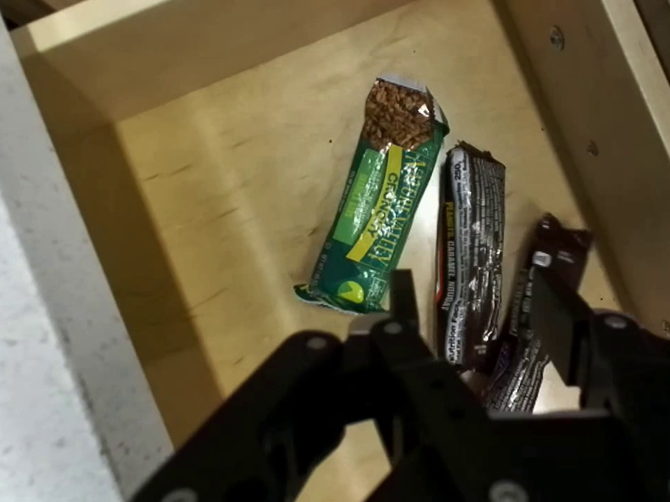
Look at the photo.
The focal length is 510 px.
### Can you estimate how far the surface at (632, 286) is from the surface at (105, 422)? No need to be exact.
roughly 261 mm

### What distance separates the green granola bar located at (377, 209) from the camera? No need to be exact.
roughly 271 mm

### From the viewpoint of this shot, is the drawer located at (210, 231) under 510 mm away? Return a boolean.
true

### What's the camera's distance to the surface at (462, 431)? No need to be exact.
roughly 81 mm

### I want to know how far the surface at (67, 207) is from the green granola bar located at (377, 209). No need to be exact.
roughly 144 mm

